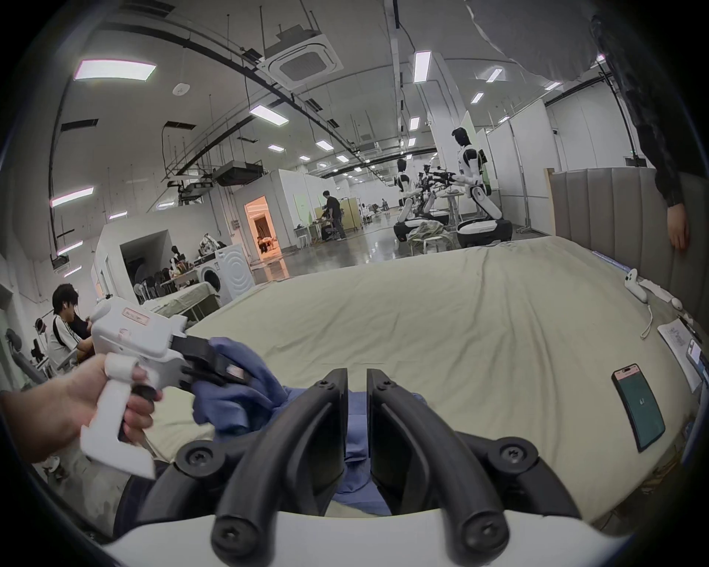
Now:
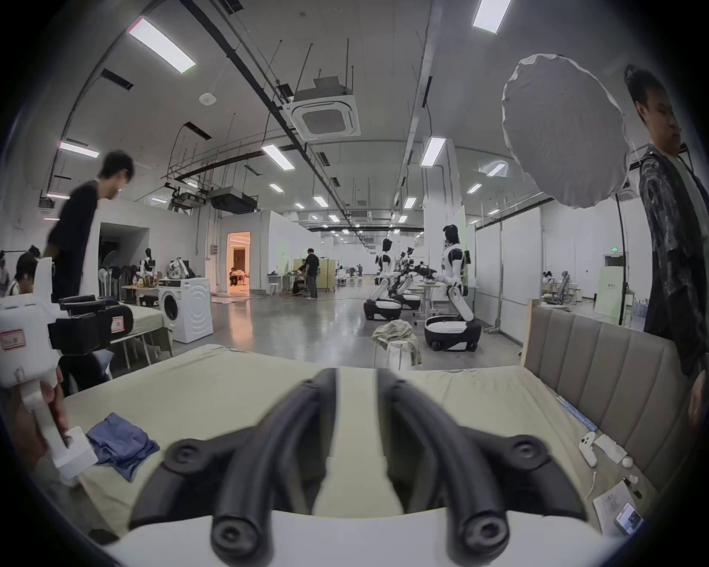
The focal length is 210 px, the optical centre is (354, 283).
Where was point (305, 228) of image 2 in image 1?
[317, 177]
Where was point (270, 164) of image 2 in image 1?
[263, 125]
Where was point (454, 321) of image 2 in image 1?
[483, 221]
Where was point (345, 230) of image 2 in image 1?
[357, 169]
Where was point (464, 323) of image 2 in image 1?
[494, 222]
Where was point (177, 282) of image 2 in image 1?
[211, 255]
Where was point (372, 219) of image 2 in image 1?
[382, 150]
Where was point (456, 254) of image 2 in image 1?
[470, 154]
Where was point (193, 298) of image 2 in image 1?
[231, 264]
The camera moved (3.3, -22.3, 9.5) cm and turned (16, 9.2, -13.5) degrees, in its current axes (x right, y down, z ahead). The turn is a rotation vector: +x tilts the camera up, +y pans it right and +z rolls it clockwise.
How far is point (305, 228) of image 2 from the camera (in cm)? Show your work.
Match in image 1: (317, 177)
Lens distortion: too large to triangulate
Depth by eye ≈ 874.8 cm
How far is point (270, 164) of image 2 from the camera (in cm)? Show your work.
Match in image 1: (263, 125)
Lens distortion: too large to triangulate
Depth by eye ≈ 705.3 cm
